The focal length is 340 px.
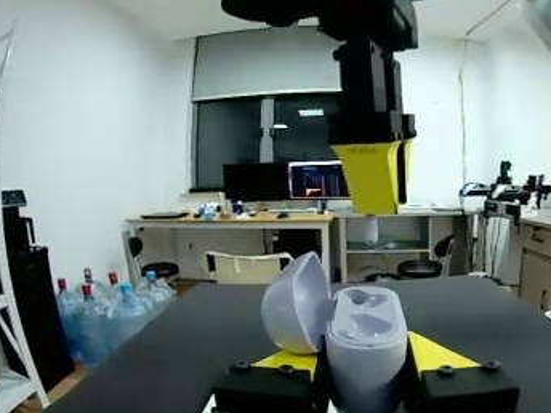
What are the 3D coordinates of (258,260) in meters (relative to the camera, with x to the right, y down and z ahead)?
(-0.083, 0.246, 1.561)

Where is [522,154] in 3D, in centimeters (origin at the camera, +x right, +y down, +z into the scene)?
(219.2, -49.2, 241.6)

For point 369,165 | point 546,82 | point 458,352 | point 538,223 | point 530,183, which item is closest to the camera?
point 369,165

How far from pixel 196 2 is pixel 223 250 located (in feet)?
7.059

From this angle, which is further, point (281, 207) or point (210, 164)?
point (210, 164)

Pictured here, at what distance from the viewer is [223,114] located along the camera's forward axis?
3264 mm

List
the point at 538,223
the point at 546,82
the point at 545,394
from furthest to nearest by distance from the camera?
the point at 546,82
the point at 538,223
the point at 545,394

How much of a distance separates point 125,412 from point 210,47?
346.5 cm

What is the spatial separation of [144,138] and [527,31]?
12.475 ft

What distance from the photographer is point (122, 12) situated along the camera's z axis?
91.40 inches

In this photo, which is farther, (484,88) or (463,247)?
(484,88)

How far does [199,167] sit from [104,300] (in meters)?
1.913

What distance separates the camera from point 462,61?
8.617 feet

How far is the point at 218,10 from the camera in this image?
8.383 ft

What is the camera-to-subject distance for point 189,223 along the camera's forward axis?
2425mm

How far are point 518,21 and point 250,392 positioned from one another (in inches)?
132.18

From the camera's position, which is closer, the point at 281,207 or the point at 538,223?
the point at 538,223

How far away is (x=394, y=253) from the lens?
2.561 m

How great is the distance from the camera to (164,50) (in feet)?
10.010

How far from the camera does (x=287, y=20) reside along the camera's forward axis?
17.5cm

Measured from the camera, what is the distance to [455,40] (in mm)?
2630

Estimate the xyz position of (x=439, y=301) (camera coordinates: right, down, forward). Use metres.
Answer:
(0.295, 0.179, 0.551)

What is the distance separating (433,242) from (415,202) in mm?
429
